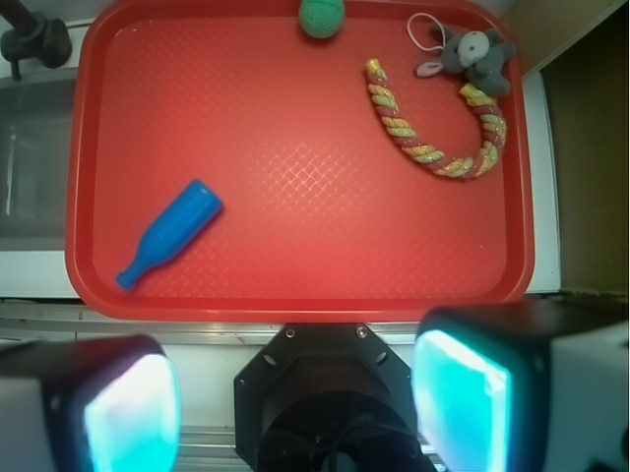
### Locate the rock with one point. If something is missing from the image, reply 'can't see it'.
can't see it

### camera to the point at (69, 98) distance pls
30.6 centimeters

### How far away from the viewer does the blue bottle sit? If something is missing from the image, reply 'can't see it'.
27.0 centimeters

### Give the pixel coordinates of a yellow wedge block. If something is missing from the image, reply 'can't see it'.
can't see it

